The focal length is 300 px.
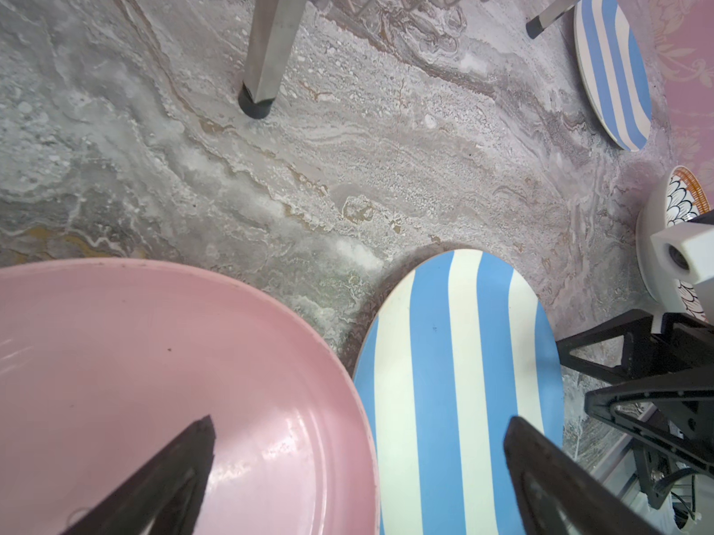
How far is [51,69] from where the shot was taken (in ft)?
0.388

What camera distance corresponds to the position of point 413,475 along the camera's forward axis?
181 mm

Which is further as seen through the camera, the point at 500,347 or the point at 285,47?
the point at 500,347

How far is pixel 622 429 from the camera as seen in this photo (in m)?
0.199

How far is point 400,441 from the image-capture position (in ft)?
0.588

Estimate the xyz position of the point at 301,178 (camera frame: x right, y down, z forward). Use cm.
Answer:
(-3.0, -4.6, 16.6)

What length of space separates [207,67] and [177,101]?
24 millimetres

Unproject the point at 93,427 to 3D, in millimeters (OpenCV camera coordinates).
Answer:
(-95, 54, 110)

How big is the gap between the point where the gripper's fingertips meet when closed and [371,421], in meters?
0.080

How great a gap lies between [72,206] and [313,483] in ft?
0.490

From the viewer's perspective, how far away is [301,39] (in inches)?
6.84

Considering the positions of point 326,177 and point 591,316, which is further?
point 591,316

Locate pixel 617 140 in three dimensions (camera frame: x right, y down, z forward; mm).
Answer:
(322, -147, 365)

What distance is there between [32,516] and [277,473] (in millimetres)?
81

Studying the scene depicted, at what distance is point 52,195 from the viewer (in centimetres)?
11.5

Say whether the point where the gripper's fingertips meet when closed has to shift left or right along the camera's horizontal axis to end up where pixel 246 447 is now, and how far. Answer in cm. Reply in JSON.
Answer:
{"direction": "left", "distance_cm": 4.9}

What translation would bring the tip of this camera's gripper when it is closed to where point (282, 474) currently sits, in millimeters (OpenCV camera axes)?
(-34, 38, 40)

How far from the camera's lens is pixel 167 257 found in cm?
13.2

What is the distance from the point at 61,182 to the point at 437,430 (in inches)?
8.80

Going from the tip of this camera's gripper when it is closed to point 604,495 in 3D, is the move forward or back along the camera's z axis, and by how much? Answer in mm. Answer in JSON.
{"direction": "back", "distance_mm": 31}

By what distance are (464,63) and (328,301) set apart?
219mm

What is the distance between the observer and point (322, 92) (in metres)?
0.178

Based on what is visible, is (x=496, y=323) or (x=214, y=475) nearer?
(x=214, y=475)

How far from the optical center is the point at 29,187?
0.368ft

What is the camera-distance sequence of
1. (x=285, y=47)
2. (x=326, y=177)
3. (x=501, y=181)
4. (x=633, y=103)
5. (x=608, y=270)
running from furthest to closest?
(x=633, y=103) → (x=608, y=270) → (x=501, y=181) → (x=326, y=177) → (x=285, y=47)

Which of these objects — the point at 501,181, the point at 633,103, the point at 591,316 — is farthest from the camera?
the point at 633,103

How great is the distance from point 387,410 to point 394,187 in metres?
0.130
